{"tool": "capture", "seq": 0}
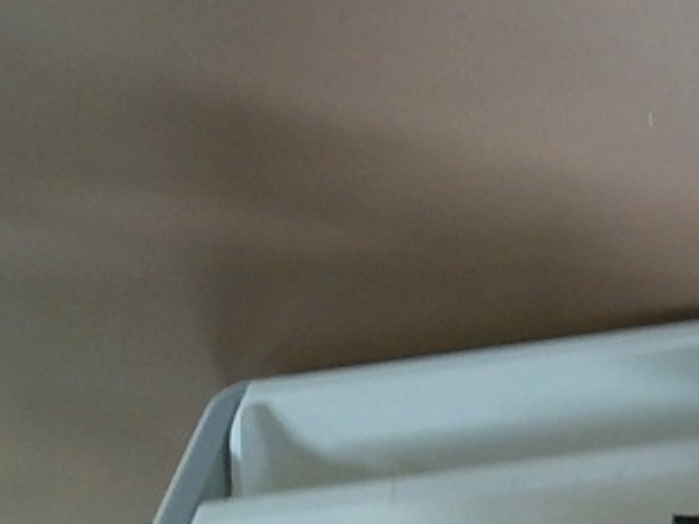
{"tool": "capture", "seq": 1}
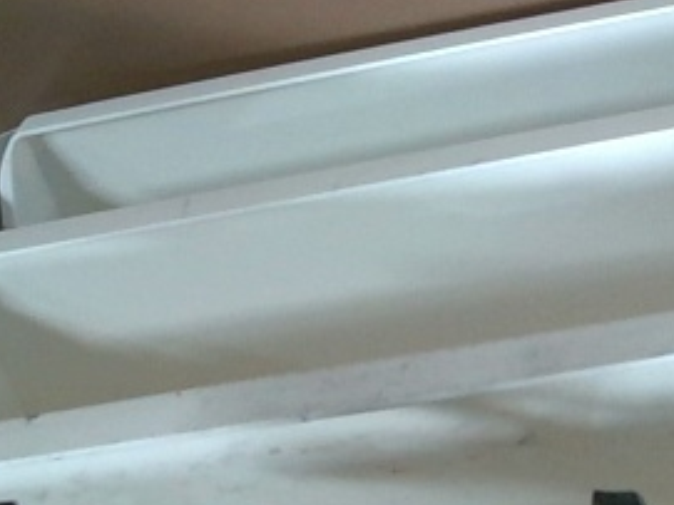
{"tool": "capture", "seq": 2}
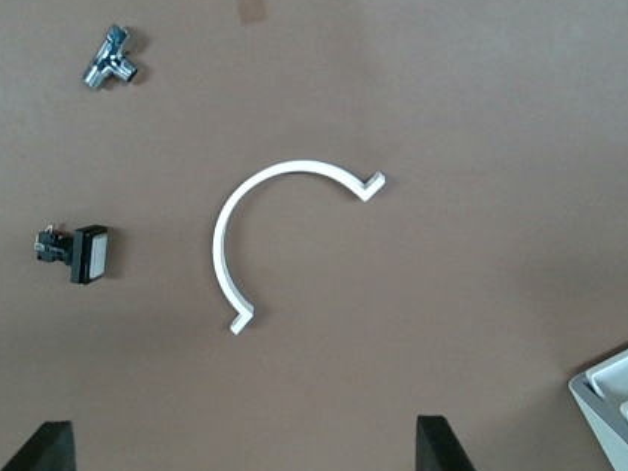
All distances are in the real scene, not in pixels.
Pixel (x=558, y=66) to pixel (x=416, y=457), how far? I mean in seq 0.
16.1 cm
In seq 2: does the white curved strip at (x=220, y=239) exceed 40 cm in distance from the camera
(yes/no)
yes
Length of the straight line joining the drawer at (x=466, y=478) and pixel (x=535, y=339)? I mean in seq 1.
3.0 cm
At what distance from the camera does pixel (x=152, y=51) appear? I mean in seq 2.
50.5 cm
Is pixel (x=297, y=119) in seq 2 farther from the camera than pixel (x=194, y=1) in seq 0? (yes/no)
yes
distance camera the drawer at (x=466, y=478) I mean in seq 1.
18.6 cm
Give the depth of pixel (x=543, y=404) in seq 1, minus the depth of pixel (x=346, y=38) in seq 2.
-33.2 cm
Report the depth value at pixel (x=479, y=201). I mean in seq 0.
31.9 cm
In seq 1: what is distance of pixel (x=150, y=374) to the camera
26.6 cm
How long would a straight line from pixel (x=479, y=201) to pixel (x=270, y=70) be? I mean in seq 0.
8.8 cm
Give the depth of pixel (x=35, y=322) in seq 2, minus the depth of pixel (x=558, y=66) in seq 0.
26.2 cm
